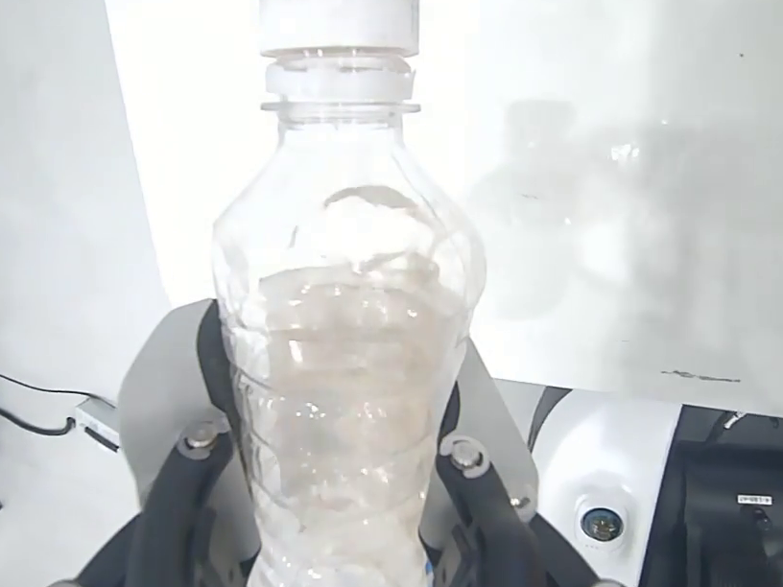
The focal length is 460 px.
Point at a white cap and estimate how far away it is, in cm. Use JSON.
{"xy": [345, 4], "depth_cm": 7.8}
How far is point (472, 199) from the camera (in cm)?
25.1
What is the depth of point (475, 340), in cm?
28.3
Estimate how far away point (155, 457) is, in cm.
9.1
